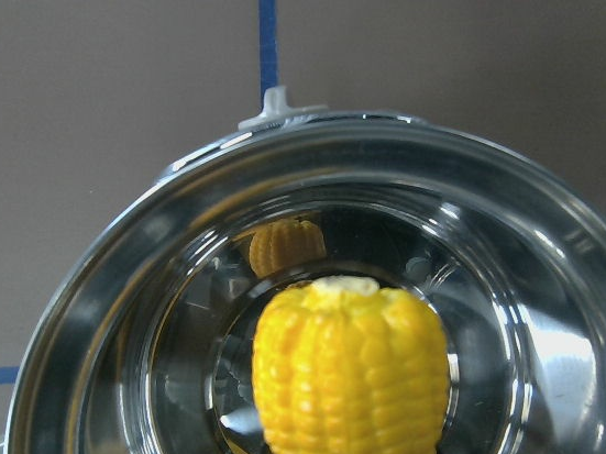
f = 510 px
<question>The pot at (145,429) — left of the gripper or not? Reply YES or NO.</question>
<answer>YES</answer>
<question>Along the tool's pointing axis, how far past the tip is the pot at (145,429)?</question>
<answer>5.4cm</answer>
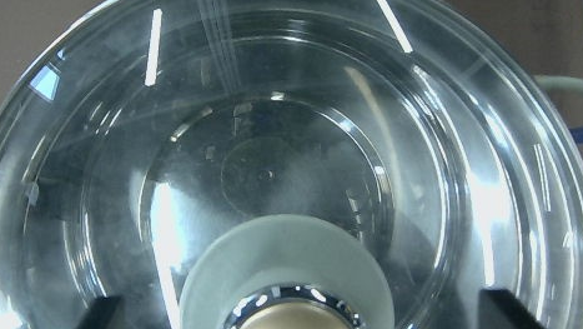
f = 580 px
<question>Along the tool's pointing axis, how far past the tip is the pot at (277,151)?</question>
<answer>12.3cm</answer>
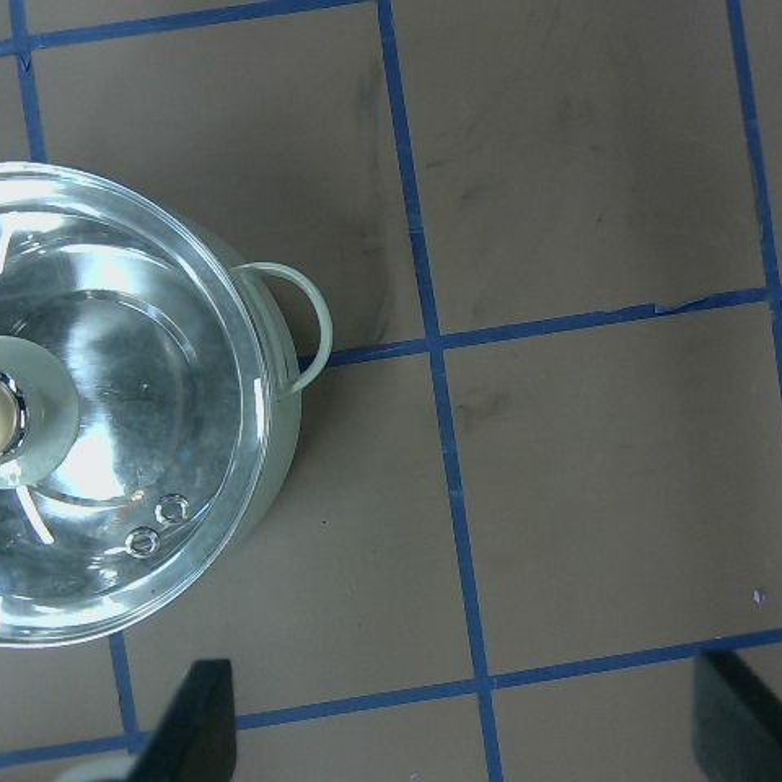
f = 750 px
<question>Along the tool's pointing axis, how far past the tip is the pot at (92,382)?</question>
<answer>27.5cm</answer>
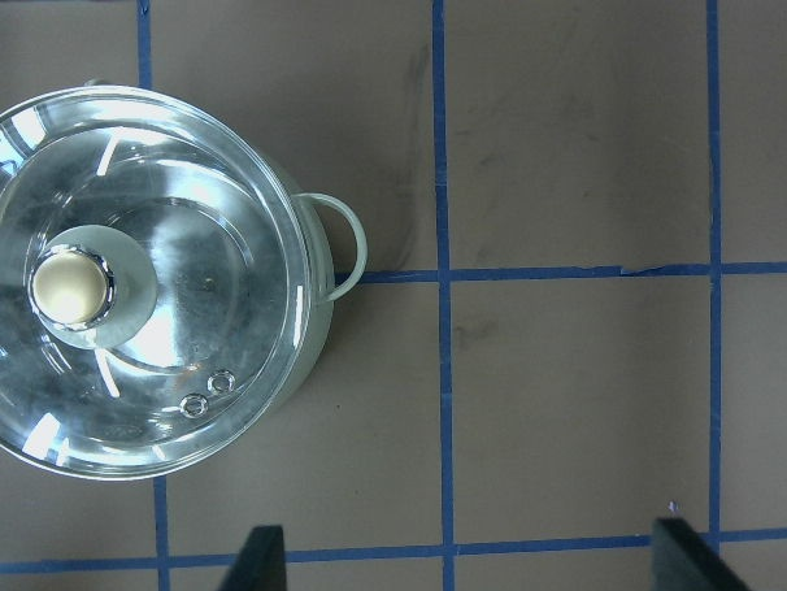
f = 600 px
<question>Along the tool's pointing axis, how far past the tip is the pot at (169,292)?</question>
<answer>26.9cm</answer>
